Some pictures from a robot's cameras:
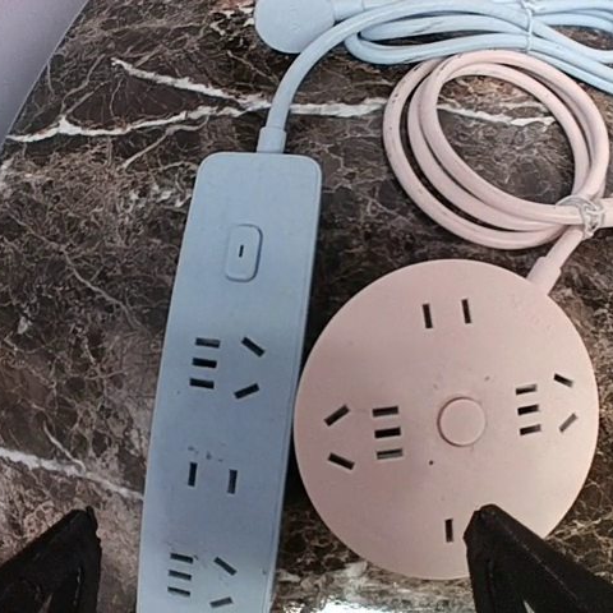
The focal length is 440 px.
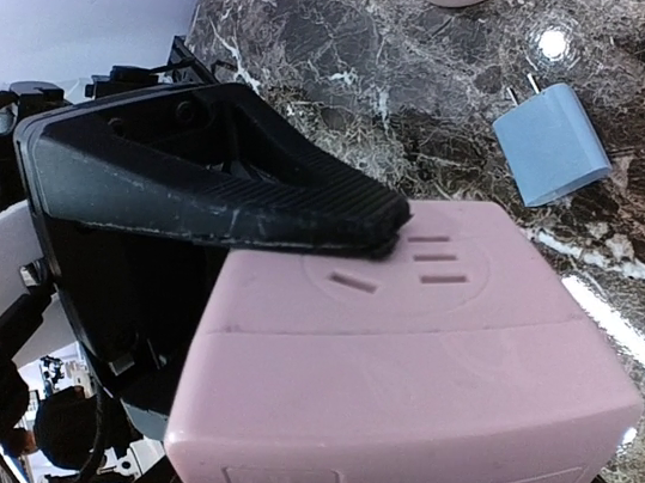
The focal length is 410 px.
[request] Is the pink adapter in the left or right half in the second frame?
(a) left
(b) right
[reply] (b) right
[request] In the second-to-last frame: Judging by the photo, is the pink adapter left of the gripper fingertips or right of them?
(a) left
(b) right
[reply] (b) right
